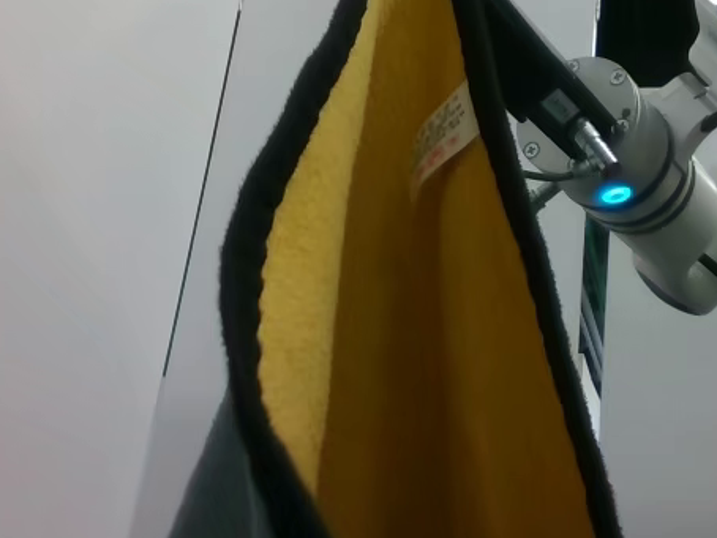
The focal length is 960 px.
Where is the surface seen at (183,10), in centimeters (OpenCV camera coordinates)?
(-17.2, -25.6, 95.2)

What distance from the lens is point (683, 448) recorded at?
115.8cm

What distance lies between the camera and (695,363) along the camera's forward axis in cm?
119.2

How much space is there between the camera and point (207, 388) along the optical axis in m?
0.945

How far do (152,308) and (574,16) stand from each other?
20.38 inches

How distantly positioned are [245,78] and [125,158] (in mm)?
212

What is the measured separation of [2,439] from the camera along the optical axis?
0.747 m

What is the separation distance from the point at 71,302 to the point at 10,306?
7.1 cm

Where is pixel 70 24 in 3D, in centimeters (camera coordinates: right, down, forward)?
(-23.6, -20.1, 79.7)

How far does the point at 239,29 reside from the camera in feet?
3.473

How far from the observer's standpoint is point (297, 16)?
3.445 ft

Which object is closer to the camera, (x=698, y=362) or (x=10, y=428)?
(x=10, y=428)

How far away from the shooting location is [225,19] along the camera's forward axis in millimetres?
1028

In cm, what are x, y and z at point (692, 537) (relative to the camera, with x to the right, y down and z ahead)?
(38.7, 31.1, 112.1)

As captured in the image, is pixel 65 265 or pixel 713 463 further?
pixel 713 463

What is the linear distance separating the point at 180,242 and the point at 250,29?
0.261 metres

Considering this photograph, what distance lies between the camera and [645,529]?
113.6cm

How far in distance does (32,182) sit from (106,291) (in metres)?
0.132

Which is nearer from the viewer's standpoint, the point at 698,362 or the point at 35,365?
the point at 35,365

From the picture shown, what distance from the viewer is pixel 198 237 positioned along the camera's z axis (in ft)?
3.224

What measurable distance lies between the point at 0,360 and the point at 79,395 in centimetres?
10.3
